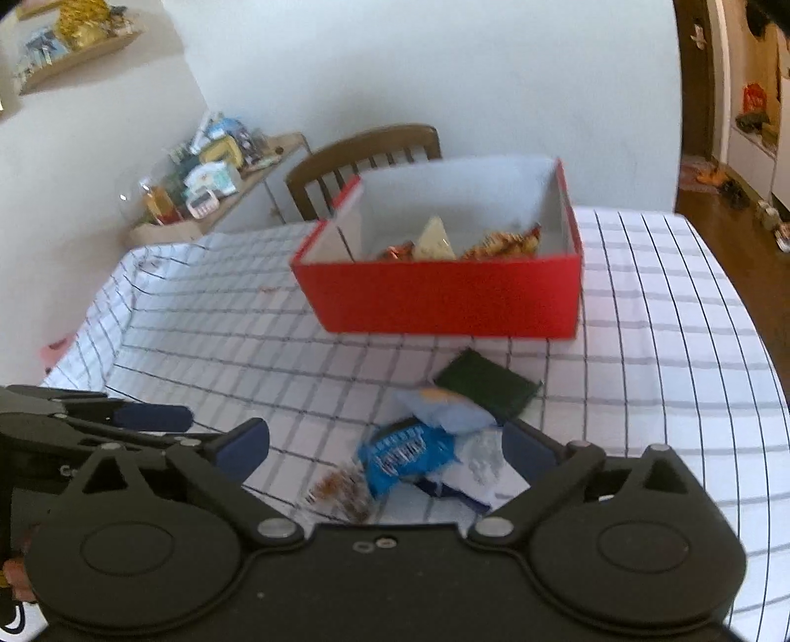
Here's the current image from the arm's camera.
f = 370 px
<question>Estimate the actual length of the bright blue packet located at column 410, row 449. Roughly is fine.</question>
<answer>7 cm</answer>
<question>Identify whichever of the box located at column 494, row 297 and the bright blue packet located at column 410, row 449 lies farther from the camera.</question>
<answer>the box</answer>
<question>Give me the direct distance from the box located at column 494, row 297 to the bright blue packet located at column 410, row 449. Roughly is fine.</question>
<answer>15 cm</answer>
